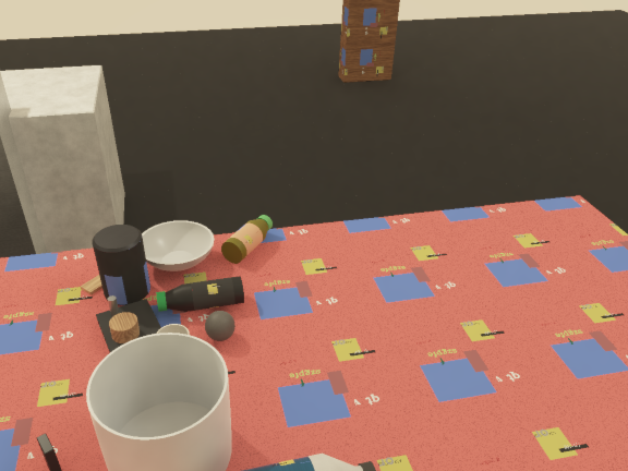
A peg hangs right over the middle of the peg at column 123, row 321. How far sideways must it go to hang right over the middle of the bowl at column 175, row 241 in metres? 0.197
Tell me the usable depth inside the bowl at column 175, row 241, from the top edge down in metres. 0.039
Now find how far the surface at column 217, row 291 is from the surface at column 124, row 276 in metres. 0.142
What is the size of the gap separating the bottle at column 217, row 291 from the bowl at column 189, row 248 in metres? 0.042
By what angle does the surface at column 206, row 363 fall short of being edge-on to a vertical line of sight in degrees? 0
